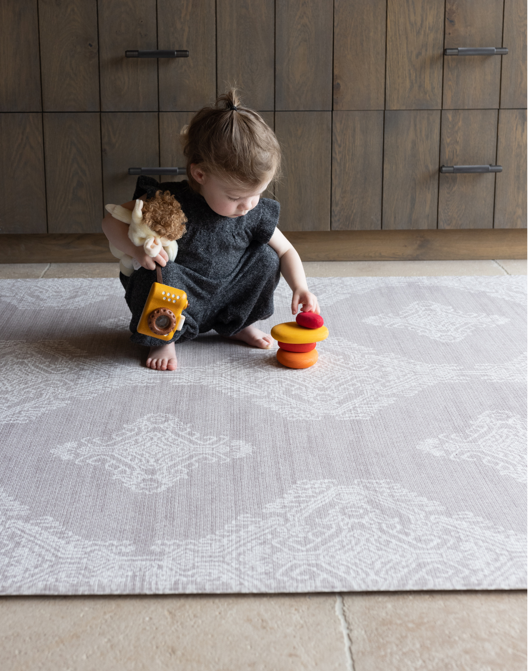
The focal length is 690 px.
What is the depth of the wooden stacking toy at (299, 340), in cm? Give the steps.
Edges: (270, 334), (328, 334)
Real size ≈ 9.9 cm
Apparent size = 328 - 270 = 58 px
Distance from the camera = focal length × real size / apparent size = 690 × 9.9 / 58 = 117.8 cm
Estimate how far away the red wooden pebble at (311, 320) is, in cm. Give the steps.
Edges: (296, 316), (323, 323)
Real size ≈ 4.9 cm
Apparent size = √((323 - 296)² + (323 - 316)²) = 28 px
Distance from the camera = focal length × real size / apparent size = 690 × 4.9 / 28 = 120.8 cm
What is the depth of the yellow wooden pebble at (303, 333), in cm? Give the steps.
Edges: (270, 333), (329, 333)
Real size ≈ 9.9 cm
Apparent size = 329 - 270 = 59 px
Distance from the camera = focal length × real size / apparent size = 690 × 9.9 / 59 = 115.8 cm
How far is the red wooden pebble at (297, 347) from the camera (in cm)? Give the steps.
Edges: (278, 345), (315, 346)
Real size ≈ 6.5 cm
Apparent size = √((315 - 278)² + (346 - 345)²) = 37 px
Distance from the camera = focal length × real size / apparent size = 690 × 6.5 / 37 = 121.2 cm
